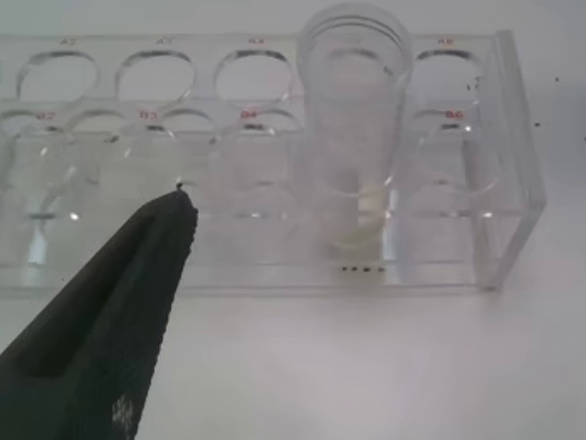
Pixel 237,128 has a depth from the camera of 20.1 cm.
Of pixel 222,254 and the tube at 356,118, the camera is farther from pixel 222,254.
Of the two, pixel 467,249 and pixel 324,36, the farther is pixel 467,249.
